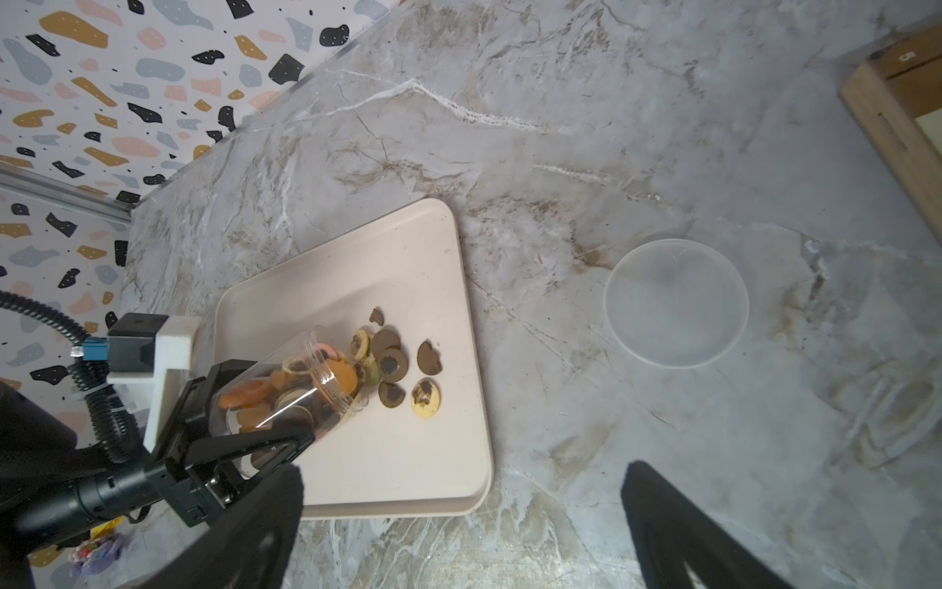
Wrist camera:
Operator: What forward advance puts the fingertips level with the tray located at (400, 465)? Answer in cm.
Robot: Approximately 14.4 cm
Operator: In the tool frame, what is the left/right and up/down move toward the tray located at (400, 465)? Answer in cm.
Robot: 6.0 cm to the left and 18.2 cm down
